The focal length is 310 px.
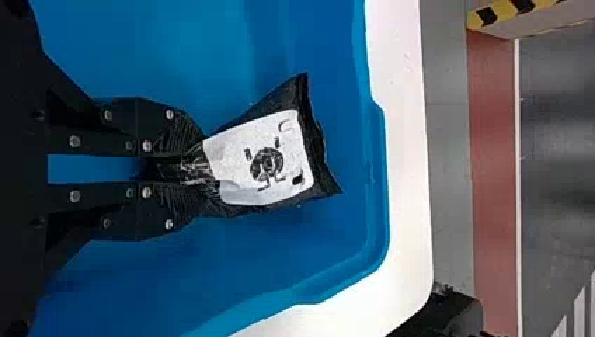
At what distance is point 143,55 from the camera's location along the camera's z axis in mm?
203

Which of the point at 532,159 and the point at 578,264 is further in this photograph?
the point at 578,264

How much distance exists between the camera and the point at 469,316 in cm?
138.1

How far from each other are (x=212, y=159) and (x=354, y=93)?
4.32 inches

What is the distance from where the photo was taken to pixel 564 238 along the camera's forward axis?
3.71 metres

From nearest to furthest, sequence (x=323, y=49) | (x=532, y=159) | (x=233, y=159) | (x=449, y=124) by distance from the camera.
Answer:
(x=233, y=159) → (x=323, y=49) → (x=449, y=124) → (x=532, y=159)

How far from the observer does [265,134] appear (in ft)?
0.67

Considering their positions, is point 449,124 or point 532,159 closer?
point 449,124

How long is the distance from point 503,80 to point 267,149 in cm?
285.1

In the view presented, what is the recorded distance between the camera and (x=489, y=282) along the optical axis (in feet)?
8.02

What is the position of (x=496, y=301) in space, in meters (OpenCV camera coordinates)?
(1.623, 1.124, 2.528)

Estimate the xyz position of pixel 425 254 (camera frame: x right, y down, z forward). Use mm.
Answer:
(165, 117, 405)

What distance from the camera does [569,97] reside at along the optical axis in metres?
3.60

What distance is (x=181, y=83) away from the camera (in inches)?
8.65

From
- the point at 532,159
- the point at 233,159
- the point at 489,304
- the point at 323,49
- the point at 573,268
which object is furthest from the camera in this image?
the point at 573,268

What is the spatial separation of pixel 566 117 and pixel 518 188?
1.61 meters

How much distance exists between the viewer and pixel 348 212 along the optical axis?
23.7 cm

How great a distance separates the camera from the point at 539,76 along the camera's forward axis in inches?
117.46

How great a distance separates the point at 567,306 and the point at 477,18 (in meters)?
4.01

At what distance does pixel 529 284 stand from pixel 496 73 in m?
2.18

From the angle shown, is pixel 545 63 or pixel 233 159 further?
pixel 545 63

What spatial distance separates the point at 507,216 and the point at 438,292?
5.032 ft

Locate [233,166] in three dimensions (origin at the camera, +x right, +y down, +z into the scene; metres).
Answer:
(-0.045, -0.001, 0.200)
